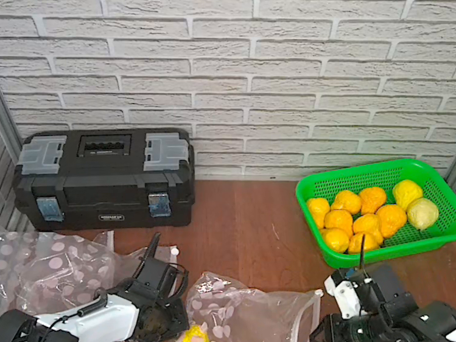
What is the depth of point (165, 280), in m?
0.777
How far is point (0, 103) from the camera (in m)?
1.054
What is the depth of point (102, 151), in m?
1.042
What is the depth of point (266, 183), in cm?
121.8
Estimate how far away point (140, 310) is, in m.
0.670
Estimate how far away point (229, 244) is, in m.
1.091
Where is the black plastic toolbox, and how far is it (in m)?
(108, 177), 0.992 m
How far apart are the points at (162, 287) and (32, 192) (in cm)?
42.3
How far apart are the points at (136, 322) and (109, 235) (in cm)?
42.5
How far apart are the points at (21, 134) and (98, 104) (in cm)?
23.6
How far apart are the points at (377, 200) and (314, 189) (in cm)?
16.0
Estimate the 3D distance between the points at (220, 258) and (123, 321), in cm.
43.8
